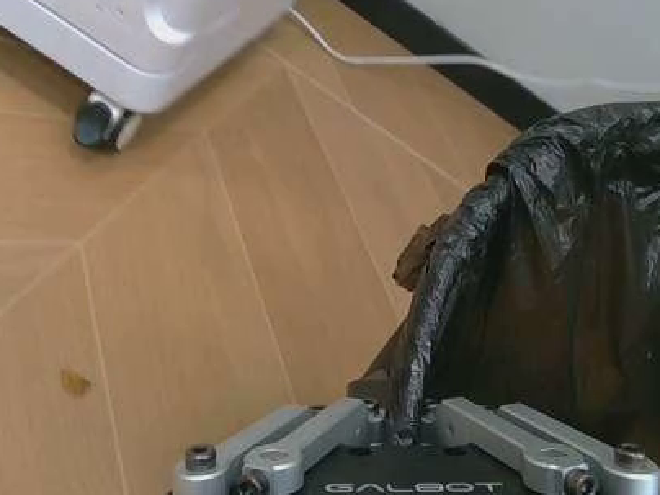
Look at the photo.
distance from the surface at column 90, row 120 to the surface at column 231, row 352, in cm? 22.8 cm
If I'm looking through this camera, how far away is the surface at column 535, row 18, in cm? 89.4 cm
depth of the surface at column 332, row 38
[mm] 898 mm
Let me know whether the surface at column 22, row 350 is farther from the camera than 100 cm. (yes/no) no
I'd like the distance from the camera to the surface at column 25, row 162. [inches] 21.2 in
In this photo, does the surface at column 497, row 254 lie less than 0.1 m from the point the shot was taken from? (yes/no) no
